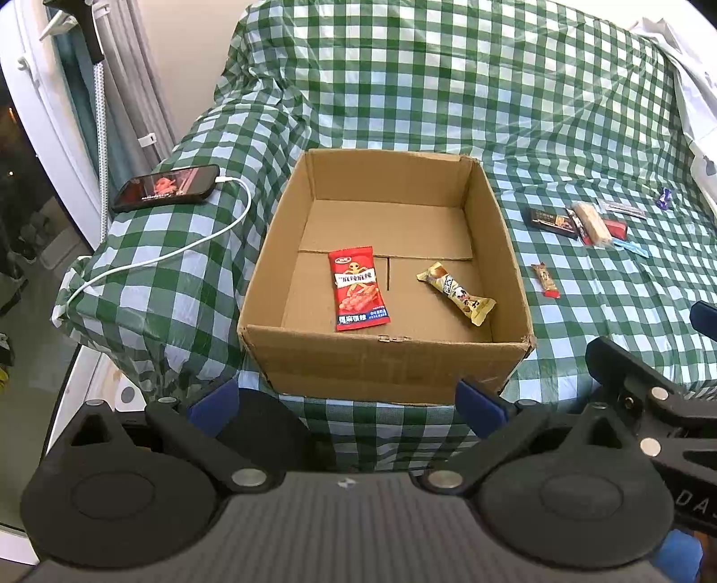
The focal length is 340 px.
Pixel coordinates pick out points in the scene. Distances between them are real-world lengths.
how far apart the spot at pixel <352, 394> and the spot at pixel <337, 120> -> Roughly 24.5 inches.
The spot at pixel <619, 164>: how much farther than the spot at pixel <598, 255>? -> Roughly 5.2 inches.
How distant is the spot at pixel <619, 164> from the spot at pixel <427, 300>? -> Roughly 30.1 inches.
Depth check: which is nearer the camera, the spot at pixel <352, 394> or the spot at pixel <427, 300>? -> The spot at pixel <352, 394>.
